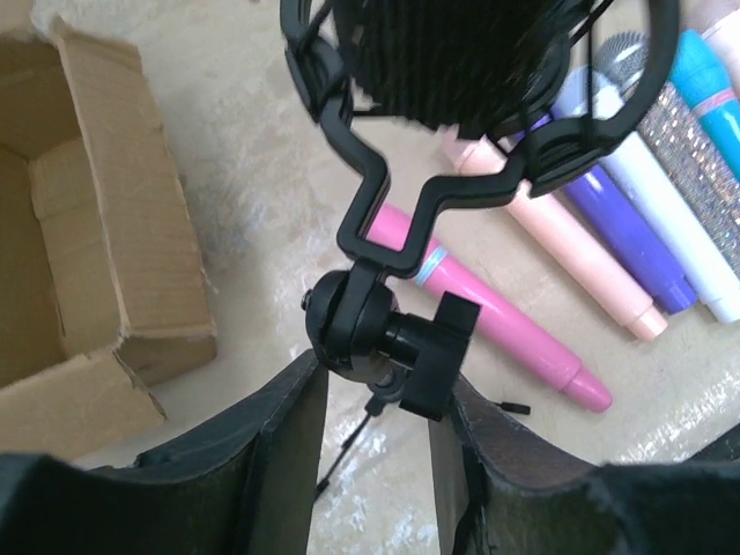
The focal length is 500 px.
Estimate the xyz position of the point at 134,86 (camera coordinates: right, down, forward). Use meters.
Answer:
(-0.179, -0.146, 0.390)

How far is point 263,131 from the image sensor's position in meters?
0.471

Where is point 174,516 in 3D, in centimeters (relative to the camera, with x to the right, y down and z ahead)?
(-1.9, 2.3, 5.0)

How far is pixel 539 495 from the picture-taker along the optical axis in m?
0.041

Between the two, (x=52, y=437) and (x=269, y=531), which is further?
(x=52, y=437)

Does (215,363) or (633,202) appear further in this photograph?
(215,363)

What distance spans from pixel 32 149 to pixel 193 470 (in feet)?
1.726

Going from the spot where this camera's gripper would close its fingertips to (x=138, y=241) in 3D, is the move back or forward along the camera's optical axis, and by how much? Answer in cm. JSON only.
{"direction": "forward", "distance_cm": 18.3}

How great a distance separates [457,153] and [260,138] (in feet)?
0.613

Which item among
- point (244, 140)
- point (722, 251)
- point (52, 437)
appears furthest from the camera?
point (244, 140)

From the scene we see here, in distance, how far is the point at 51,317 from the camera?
0.449 m

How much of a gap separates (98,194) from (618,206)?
37.0cm

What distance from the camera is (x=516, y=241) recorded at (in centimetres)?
41.6

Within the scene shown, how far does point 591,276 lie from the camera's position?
377 mm

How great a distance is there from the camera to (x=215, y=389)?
42.8cm

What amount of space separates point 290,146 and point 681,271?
1.139 ft

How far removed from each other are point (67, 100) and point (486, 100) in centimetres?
46.4

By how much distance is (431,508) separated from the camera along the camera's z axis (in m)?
0.385

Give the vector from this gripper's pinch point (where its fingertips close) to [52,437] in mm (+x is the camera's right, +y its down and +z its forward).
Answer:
(-201, 75, 175)

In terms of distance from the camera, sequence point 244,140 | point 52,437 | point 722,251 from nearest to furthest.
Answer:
point 52,437 < point 722,251 < point 244,140

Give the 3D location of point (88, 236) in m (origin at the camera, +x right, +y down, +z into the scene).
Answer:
(-0.256, -0.037, 0.469)

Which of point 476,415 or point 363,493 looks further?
point 363,493

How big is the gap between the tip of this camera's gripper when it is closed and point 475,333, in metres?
0.273

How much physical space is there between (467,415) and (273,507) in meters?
0.038

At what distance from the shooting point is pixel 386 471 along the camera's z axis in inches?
15.56

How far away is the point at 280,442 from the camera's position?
3.54 inches

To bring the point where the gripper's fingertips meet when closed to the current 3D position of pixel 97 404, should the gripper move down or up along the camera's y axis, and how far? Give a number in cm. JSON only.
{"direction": "down", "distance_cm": 5.2}
